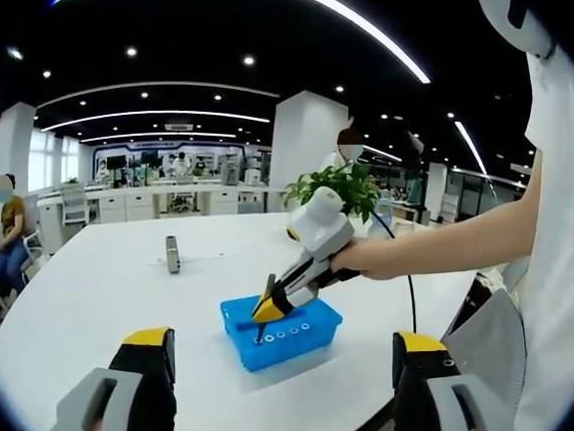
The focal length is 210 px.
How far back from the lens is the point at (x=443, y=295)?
44.0 cm.

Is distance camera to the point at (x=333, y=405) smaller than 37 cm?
Yes.

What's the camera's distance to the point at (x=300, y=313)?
37.6 cm.

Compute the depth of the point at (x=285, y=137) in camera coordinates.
347.1 cm.

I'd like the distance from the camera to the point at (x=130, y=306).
30.9 cm.

